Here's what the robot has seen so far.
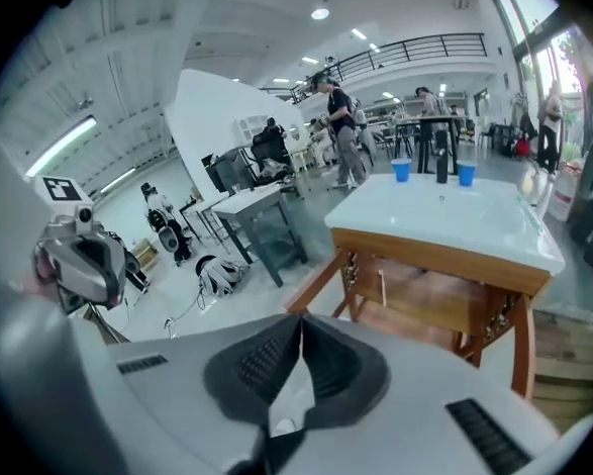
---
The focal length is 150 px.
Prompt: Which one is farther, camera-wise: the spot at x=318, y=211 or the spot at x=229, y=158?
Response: It would be the spot at x=229, y=158.

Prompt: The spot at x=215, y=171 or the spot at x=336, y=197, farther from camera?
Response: The farther one is the spot at x=215, y=171.

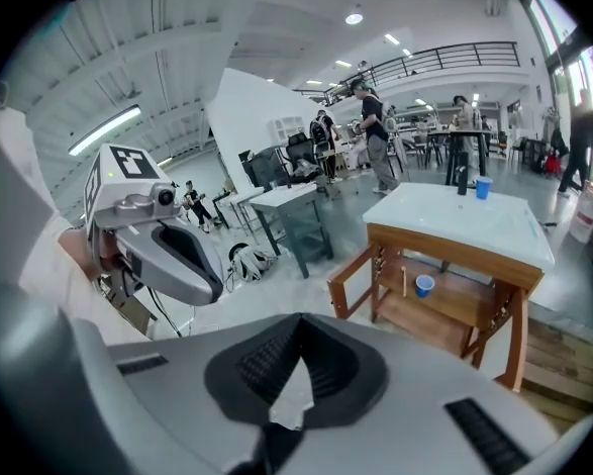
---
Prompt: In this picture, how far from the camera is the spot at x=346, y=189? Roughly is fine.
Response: Around 2.6 meters.

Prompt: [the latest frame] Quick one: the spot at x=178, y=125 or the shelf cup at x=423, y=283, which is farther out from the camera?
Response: The spot at x=178, y=125 is more distant.

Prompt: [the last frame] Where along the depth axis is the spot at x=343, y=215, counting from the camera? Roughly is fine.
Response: Roughly 1.9 meters.

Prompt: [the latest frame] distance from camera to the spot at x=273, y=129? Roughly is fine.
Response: It's about 3.4 meters away.

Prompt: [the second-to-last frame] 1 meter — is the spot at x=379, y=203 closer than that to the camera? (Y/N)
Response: Y

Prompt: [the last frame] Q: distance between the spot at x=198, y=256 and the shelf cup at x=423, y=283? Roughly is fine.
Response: Approximately 0.7 meters.

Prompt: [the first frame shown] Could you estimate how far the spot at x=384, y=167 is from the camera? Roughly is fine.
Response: That's 2.3 meters.

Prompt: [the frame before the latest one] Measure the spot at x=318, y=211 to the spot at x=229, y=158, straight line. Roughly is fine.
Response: ~1.7 meters

